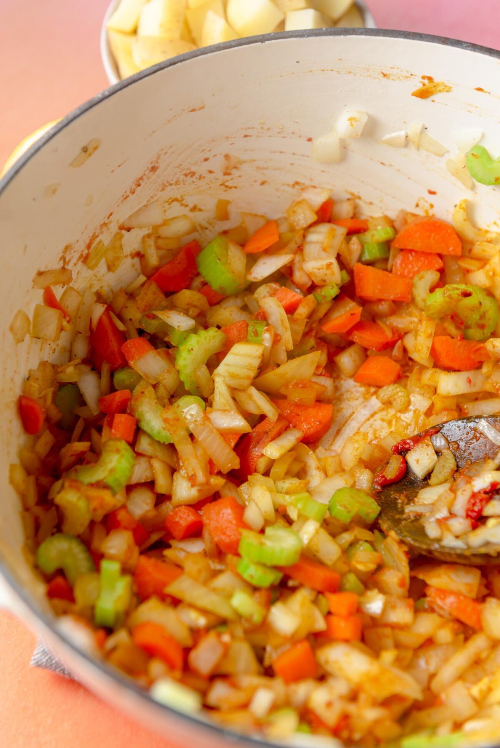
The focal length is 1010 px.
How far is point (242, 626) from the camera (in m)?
0.27
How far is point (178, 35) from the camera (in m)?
0.39
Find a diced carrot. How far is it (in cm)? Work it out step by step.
Location: (429, 237)
Endpoints: (396, 235), (461, 242)
Span in pixels = sqrt((461 - 396)**2 + (242 - 235)**2) = 65 px
Real span ~ 2.2 cm
Depth = focal length * real span / span in pixels = 1010 * 2.2 / 65 = 34.2 cm
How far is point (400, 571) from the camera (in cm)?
29.4
